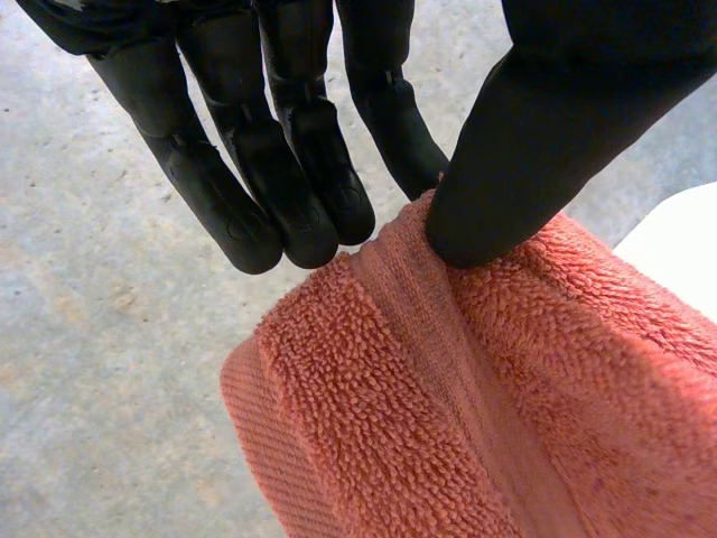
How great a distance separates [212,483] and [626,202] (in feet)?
2.781

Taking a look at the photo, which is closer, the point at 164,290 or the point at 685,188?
the point at 164,290

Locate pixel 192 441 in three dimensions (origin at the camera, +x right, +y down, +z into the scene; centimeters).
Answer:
(-21.1, 21.3, 55.2)

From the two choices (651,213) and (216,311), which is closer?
(216,311)

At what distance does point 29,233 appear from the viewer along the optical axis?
1.686 ft

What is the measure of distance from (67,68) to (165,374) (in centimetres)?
39.8

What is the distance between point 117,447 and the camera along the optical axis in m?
0.525

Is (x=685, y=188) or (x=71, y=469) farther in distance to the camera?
(x=685, y=188)

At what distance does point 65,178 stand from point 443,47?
0.606m

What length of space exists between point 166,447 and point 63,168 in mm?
364

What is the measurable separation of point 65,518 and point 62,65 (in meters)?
0.541

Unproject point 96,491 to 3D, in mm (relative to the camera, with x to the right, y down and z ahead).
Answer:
(-311, 259, 515)

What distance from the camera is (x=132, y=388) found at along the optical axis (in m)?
0.536

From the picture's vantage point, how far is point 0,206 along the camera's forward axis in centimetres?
50.7

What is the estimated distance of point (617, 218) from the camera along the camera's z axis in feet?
2.677

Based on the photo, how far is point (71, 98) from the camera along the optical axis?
537mm

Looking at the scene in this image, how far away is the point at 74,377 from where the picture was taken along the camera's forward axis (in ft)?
1.699

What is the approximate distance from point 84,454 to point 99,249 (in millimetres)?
245

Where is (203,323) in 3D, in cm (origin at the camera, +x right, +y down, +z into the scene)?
(-20.2, 6.5, 56.7)

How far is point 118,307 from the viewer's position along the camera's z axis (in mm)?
538

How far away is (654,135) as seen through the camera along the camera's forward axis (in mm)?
868
